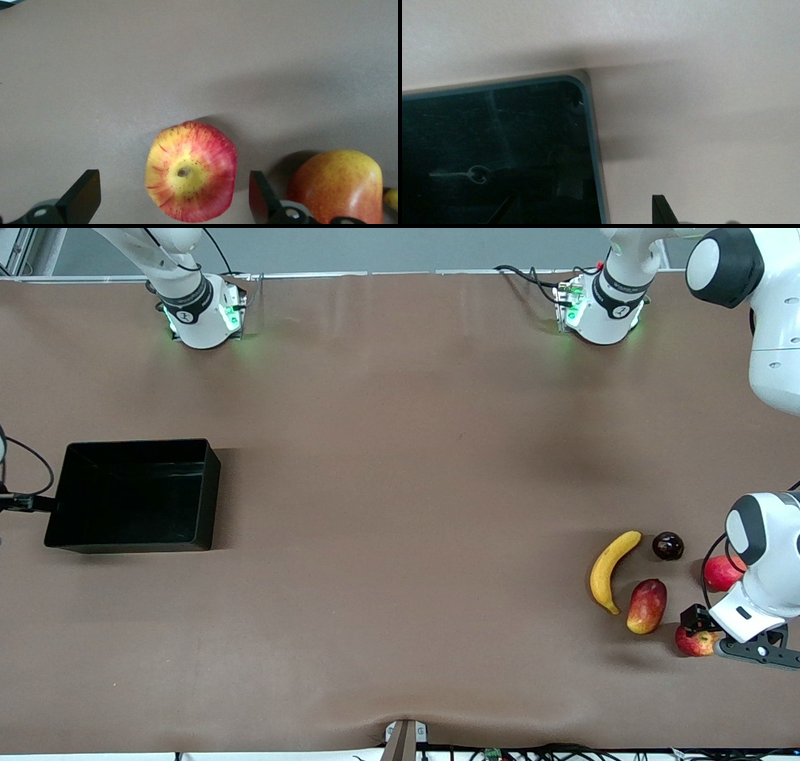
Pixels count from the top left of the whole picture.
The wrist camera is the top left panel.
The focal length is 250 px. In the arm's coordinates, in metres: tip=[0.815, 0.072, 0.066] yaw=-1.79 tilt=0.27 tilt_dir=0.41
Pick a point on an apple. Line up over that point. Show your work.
Apple: at (189, 172)
Where the gripper would land: (176, 182)
Gap right in the image ≈ 0.008 m
Gap up in the image ≈ 0.006 m
Image right, in the arm's axes = (cos(yaw), sin(yaw)) = (cos(-1.79), sin(-1.79)) = (-0.217, -0.976)
Image up, in the arm's axes = (-sin(yaw), cos(yaw)) = (0.976, -0.217)
Move = gap right × image right + gap up × image up = 0.008 × (-0.217, -0.976) + 0.006 × (0.976, -0.217) = (0.004, -0.009) m
Target = tip + move = (0.815, 0.072) + (0.004, -0.009) = (0.819, 0.063) m
Length of the move = √(0.004² + (-0.009)²) = 0.010 m
Lined up before the move (within 0.02 m)? 0.010 < 0.02, so yes
